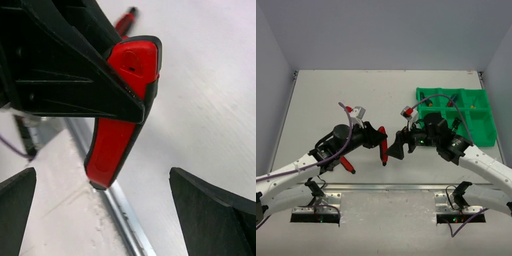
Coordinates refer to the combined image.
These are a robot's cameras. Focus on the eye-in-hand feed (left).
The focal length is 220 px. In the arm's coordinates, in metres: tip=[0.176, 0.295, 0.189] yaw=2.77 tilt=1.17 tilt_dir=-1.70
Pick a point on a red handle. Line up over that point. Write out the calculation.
Red handle: pixel (118, 136)
Where the gripper would land: (173, 185)
Error right in the image ≈ 0.011 m (as if seen from straight overhead; perspective puts the point's pixel left of the landing spot)
Error up in the image ≈ 0.025 m
Image right, in the arm's axes = (cos(yaw), sin(yaw)) = (cos(2.77), sin(2.77)) = (-0.932, 0.363)
Image up, in the arm's axes = (-sin(yaw), cos(yaw)) = (-0.363, -0.932)
Move = error right × image right + error up × image up = 0.011 × (-0.932, 0.363) + 0.025 × (-0.363, -0.932) = (-0.019, -0.019) m
Goal = tip + move = (0.176, 0.295) + (-0.019, -0.019) = (0.157, 0.276) m
Distance to move = √((-0.019)² + (-0.019)²) = 0.027 m
Lined up to begin with (within 0.02 m)? 0.027 ≥ 0.02, so no
